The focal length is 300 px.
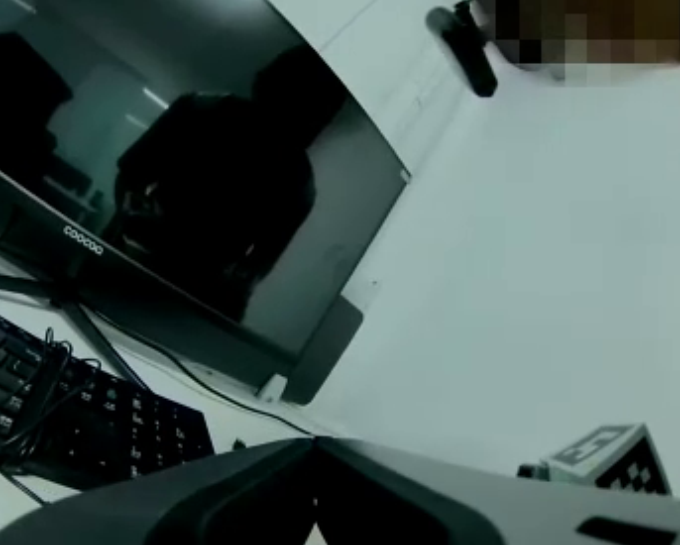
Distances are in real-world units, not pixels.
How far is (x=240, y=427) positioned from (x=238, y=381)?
154 millimetres

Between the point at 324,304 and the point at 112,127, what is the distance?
339 millimetres

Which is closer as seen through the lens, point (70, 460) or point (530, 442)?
point (70, 460)

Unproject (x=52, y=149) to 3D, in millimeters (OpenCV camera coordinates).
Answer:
(-268, -125, 204)

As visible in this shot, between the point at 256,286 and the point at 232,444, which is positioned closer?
the point at 232,444

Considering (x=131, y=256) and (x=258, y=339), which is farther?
(x=258, y=339)

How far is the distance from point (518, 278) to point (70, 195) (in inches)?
37.89

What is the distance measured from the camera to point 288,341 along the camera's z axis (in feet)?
1.323

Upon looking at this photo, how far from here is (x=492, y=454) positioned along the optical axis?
23.39 inches

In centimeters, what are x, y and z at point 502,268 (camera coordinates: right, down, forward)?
(48.2, -1.8, 84.1)

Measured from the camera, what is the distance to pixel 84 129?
0.220 metres

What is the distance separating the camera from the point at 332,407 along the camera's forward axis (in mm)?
836

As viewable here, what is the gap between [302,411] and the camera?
1.987ft

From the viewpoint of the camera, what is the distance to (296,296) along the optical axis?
0.400 metres

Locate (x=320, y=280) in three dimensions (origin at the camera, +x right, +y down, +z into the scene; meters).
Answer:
(-0.028, 0.011, 0.419)

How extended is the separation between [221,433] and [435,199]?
90.9 centimetres

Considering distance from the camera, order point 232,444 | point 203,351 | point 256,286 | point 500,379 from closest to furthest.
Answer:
point 232,444 < point 256,286 < point 203,351 < point 500,379

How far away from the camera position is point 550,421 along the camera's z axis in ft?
1.852

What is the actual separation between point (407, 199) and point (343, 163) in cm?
39.8

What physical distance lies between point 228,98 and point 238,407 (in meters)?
0.419

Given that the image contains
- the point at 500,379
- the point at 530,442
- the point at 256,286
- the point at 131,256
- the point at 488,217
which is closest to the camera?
the point at 131,256

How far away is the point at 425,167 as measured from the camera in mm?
808

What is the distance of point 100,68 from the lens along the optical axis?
21.5 cm
